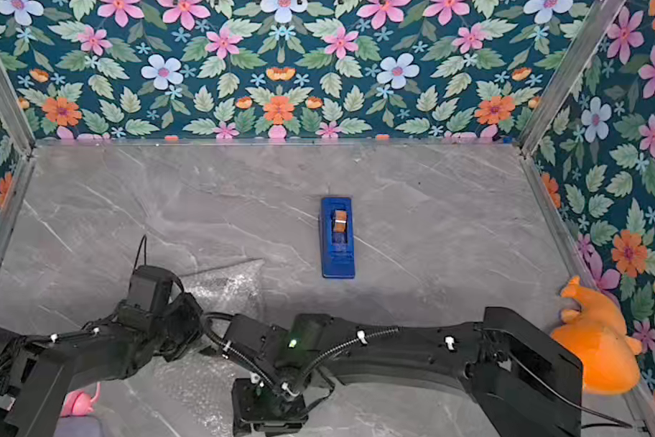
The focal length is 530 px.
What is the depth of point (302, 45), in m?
1.08
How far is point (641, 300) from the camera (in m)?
0.93
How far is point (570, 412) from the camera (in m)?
0.47
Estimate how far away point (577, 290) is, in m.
0.97
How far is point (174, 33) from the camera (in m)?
1.05
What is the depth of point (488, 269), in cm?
101.5
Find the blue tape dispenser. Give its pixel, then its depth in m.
(336, 213), 1.011 m
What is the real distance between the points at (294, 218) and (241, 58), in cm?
35.3
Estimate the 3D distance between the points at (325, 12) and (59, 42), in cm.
53.3
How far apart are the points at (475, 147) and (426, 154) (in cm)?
11.5
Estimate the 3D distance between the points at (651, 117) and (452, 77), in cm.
36.4
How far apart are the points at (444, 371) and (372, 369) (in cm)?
7.7
